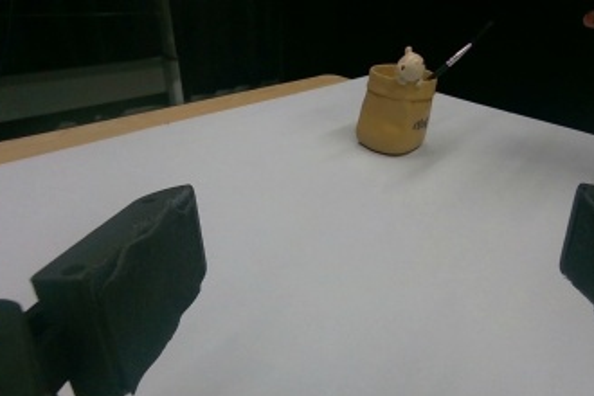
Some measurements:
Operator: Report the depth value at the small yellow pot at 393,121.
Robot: about 39.7 centimetres
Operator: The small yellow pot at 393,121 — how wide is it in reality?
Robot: about 7.0 centimetres
